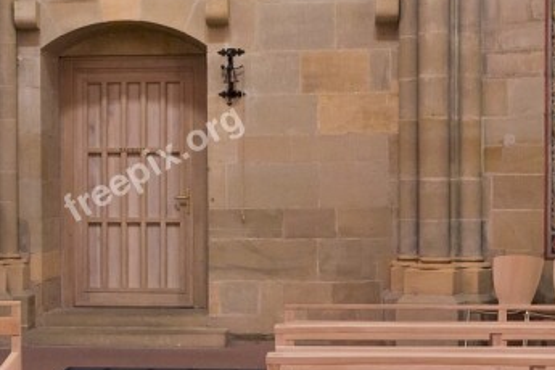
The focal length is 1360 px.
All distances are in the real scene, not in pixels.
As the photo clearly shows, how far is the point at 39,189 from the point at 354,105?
2572mm

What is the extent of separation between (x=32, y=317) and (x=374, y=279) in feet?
8.84

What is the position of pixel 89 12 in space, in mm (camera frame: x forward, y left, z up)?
(10656, 1484, 1364)

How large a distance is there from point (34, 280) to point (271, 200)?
200cm

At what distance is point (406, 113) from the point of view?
33.6 feet

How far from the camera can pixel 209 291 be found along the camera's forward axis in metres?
10.6

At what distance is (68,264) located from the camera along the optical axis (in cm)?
1118

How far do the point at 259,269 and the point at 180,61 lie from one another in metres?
1.84

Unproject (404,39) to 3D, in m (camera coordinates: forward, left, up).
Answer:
(10.27, -0.95, 1.09)

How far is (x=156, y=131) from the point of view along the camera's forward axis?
11082 mm

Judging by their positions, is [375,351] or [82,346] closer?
[375,351]

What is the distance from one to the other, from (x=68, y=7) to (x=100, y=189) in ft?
5.00

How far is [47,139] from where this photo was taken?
1086cm

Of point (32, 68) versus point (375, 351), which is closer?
point (375, 351)

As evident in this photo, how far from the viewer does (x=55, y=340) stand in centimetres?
1045

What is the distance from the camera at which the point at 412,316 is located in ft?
32.5

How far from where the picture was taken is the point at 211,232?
1060cm

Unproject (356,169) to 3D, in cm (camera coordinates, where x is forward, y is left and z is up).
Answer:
(1049, -60, 12)

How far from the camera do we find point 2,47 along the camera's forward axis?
10561 millimetres

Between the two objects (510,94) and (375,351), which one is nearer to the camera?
(375,351)

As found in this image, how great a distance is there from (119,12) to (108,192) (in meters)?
1.51
